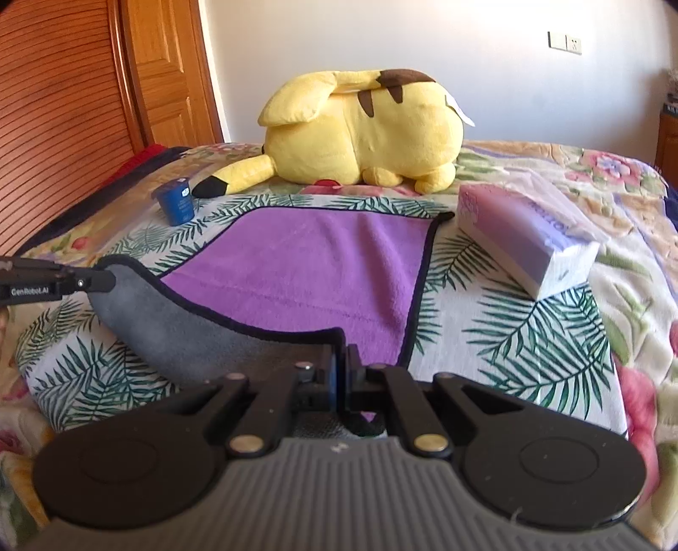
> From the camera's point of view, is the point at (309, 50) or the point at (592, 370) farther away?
The point at (309, 50)
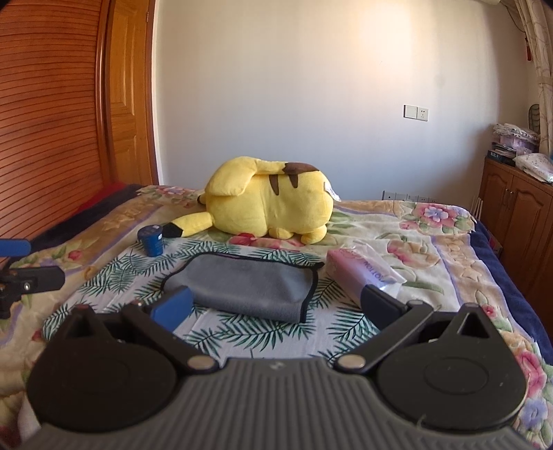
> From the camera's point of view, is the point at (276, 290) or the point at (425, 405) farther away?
The point at (276, 290)
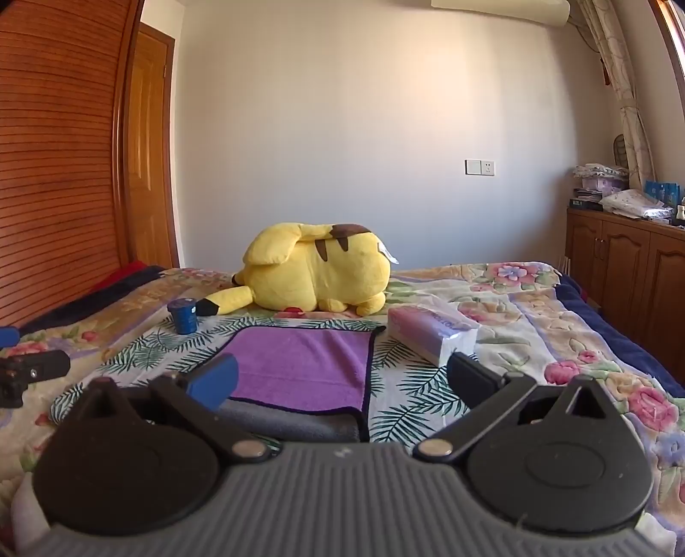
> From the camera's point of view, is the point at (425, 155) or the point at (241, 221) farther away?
The point at (241, 221)
